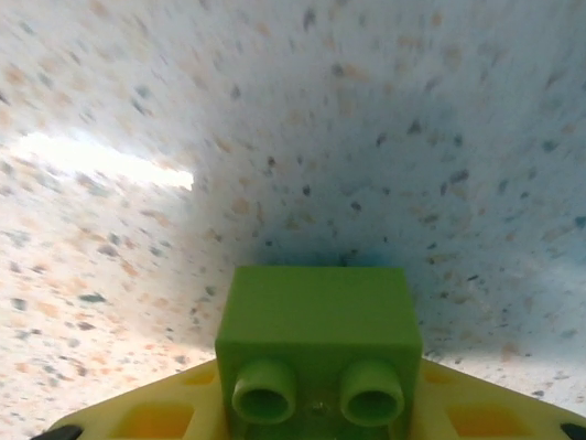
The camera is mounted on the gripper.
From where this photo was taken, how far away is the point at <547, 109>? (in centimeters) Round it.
7

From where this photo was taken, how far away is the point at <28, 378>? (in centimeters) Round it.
11

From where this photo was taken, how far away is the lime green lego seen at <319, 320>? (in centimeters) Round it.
7

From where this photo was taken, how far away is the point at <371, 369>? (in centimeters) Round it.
7

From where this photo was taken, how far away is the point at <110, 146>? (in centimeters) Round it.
8

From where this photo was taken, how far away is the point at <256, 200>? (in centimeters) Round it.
8

